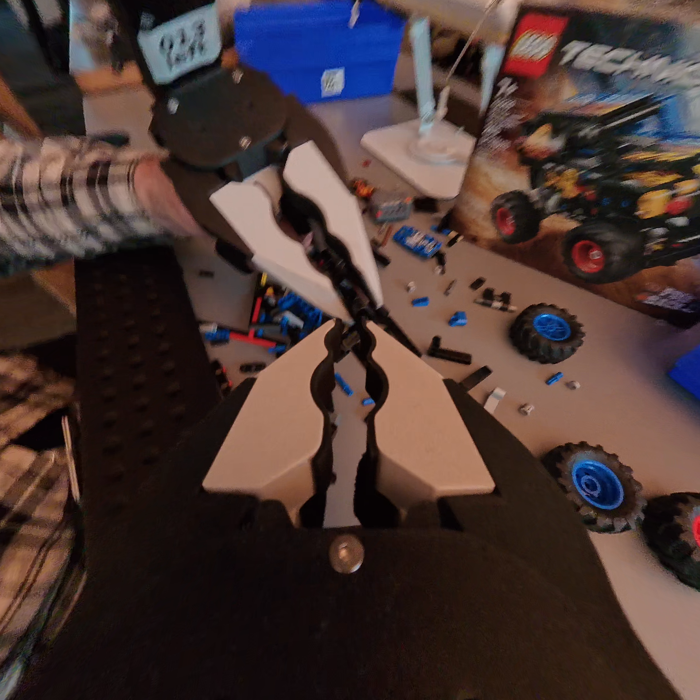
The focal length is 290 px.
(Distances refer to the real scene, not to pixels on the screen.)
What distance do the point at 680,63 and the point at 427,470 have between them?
311 mm

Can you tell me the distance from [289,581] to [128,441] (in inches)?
8.83

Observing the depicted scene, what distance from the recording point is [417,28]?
397 millimetres

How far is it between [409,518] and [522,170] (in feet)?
1.102

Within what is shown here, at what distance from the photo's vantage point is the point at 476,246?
0.359 metres

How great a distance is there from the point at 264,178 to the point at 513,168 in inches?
9.55

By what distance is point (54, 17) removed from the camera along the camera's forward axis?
6.910 feet

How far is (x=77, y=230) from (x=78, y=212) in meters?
0.020

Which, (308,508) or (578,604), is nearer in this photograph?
(578,604)

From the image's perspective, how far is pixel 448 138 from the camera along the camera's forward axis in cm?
50.0

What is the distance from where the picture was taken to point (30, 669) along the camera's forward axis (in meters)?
0.239

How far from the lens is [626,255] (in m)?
0.275

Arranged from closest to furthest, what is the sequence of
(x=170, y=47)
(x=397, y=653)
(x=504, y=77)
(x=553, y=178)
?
(x=397, y=653) → (x=170, y=47) → (x=504, y=77) → (x=553, y=178)

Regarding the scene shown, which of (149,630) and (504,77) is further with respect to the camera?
(504,77)

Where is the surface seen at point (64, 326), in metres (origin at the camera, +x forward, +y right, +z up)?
(1.165, -1.133, 0.092)

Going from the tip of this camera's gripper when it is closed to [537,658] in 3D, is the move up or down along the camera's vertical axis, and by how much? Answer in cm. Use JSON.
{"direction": "down", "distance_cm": 5.6}

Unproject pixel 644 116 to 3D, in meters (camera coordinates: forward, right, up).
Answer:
(0.212, 0.212, 0.168)

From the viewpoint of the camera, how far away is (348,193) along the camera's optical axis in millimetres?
169

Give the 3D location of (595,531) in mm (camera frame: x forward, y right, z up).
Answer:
(185, 155, -115)

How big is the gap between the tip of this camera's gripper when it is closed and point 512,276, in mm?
264

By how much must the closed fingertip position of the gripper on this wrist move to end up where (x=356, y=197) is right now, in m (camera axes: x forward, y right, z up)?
(0.263, 0.009, 0.201)

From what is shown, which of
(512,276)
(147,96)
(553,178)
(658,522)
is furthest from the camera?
(147,96)

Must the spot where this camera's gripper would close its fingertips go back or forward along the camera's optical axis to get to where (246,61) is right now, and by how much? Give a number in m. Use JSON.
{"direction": "forward", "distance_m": 0.353}

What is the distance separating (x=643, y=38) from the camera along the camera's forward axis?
7.50 inches

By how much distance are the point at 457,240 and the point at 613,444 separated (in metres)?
0.254

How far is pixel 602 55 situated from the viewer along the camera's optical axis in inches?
8.06

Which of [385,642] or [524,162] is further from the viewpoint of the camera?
[524,162]
